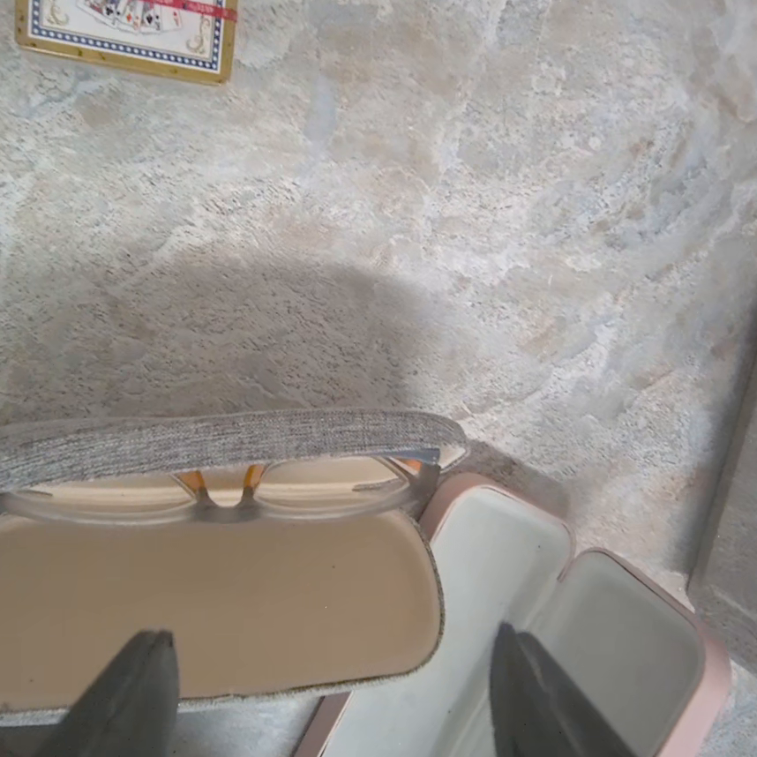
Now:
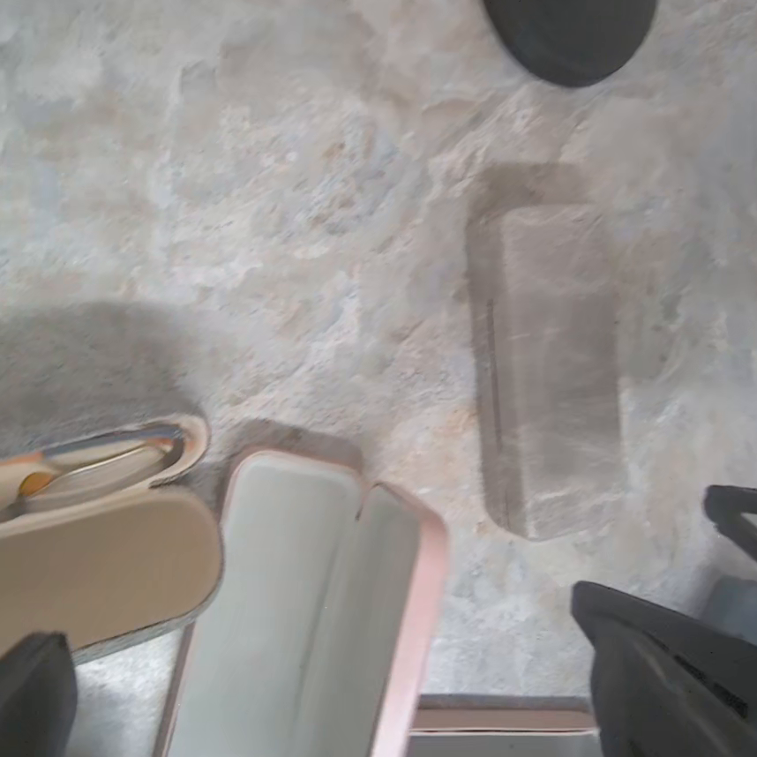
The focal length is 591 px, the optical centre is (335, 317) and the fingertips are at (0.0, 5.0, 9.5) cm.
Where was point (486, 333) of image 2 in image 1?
[738, 401]
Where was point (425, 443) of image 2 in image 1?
[634, 505]
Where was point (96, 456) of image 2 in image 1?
[334, 459]
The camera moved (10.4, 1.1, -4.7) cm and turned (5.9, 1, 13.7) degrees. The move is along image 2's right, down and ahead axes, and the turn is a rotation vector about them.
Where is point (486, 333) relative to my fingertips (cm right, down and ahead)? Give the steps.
Same point in image 1: (738, 401)
Lens distortion: small
With the camera's turn undone = (738, 401) rotated by (-5.9, -1, -13.7) degrees = (743, 365)
Shift in x = 743 - 486 = 257 px
Pixels from centre = 743 - 335 = 408 px
Depth = (focal length × move right - pixels from centre × move ahead) / shift = (591 × 10.4 - 408 × (-4.7)) / 257 = (6146.4 - (-1917.6)) / 257 = 8064 / 257 = 31.4 cm
Right of the camera = (x - centre x) × depth / focal length = (486 - 335) × 31.4 / 591 = 8.0 cm
Down from the camera = (y - centre y) × depth / focal length = (333 - 317) × 31.4 / 591 = 0.9 cm
Offset = (right, down, depth) - fingertips = (8.0, 0.9, 31.4) - (0.0, 5.0, 9.5) = (8.0, -4.1, 21.9) cm
Would closing now pinch that exact spot? no
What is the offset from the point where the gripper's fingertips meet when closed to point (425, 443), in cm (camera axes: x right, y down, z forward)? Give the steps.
Same point in image 1: (634, 505)
Lens distortion: small
With the camera's turn undone = (634, 505) rotated by (-5.9, -1, -13.7) degrees = (675, 494)
Shift in x = 675 - 425 = 250 px
Pixels from centre = 675 - 335 = 340 px
Depth = (focal length × move right - pixels from centre × move ahead) / shift = (591 × 10.4 - 340 × (-4.7)) / 250 = (6146.4 - (-1598)) / 250 = 7744.4 / 250 = 31.0 cm
Right of the camera ≈ 4.8 cm
Down from the camera ≈ 6.2 cm
Offset = (right, down, depth) - fingertips = (4.8, 6.2, 31.0) - (0.0, 5.0, 9.5) = (4.8, 1.2, 21.5) cm
Would closing now pinch that exact spot? no
